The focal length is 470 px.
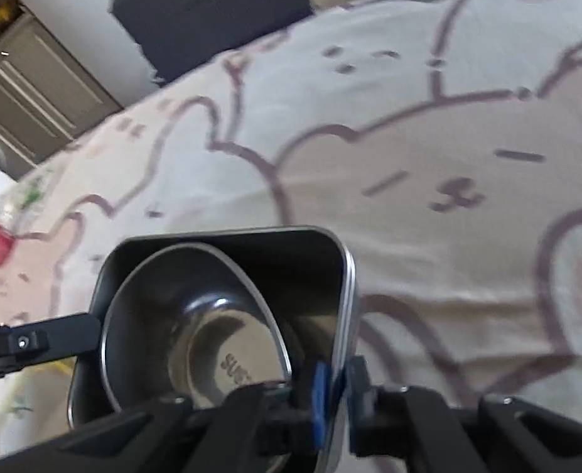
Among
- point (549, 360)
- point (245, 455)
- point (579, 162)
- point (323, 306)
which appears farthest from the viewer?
point (579, 162)

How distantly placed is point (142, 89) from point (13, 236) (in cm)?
194.7

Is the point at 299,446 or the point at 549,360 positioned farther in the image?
the point at 549,360

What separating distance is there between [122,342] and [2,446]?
265 mm

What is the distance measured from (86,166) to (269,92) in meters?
0.34

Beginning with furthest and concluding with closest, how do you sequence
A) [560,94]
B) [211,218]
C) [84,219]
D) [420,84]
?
[84,219] > [211,218] > [420,84] > [560,94]

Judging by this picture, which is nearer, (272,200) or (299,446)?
(299,446)

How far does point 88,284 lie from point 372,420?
0.47 meters

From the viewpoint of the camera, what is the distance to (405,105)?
1.263 ft

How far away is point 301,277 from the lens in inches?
6.99

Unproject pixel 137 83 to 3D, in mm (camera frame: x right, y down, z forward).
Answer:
(-851, -837, 2383)

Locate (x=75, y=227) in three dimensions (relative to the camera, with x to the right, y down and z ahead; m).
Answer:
(-0.287, -0.014, 0.575)

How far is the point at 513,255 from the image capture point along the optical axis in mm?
264

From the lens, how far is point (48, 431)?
1.132 feet

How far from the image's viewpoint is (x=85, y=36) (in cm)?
211.6

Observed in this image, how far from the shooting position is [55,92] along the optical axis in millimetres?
2436

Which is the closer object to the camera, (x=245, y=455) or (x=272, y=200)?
(x=245, y=455)

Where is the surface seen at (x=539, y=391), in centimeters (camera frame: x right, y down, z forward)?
(13.1, 8.2, 21.4)

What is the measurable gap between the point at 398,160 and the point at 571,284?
0.17 metres

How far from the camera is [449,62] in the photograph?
1.273ft

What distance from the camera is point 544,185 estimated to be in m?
0.28

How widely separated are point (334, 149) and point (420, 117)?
7.9 centimetres

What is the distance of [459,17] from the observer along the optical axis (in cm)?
41.8
